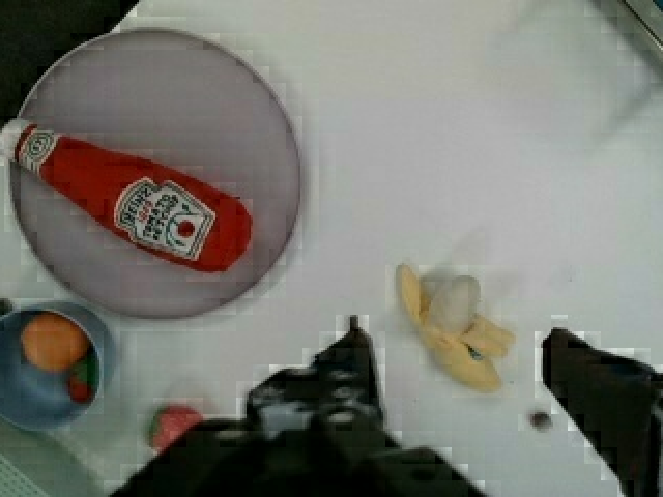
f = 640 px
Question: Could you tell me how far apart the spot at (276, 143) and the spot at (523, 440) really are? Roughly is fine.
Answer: ~0.35 metres

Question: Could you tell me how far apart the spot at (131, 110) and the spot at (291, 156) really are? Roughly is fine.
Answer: ~0.15 metres

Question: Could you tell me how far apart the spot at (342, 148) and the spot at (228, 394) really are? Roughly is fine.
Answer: ~0.25 metres

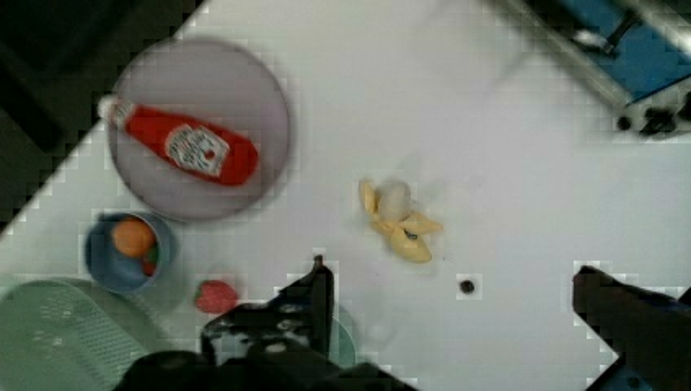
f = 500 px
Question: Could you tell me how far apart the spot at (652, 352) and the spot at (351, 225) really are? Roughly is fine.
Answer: ~0.48 metres

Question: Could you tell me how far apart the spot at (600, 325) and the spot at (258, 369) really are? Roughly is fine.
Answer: ~0.10 metres

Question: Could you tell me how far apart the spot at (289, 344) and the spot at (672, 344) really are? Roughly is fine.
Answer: ~0.09 metres

